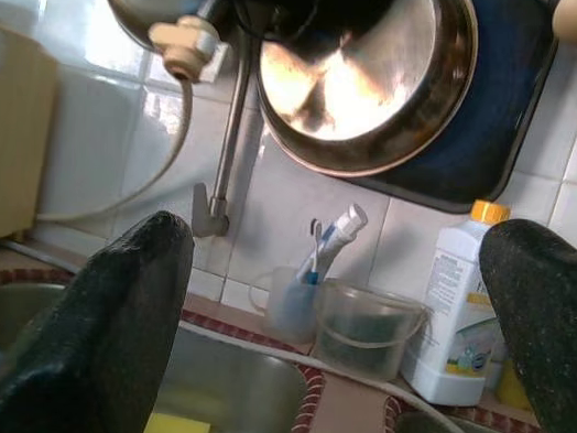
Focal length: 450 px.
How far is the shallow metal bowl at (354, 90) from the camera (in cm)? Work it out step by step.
Real size ≈ 26.4 cm
Endpoints: (273, 134), (476, 26)
Size in the image = √((476 - 273)² + (134 - 26)²) = 230 px
Distance = focal length · real size / size in the image = 450 · 26.4 / 230 = 51.7 cm
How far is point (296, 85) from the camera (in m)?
0.529
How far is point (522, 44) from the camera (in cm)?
48.3
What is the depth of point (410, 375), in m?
0.500
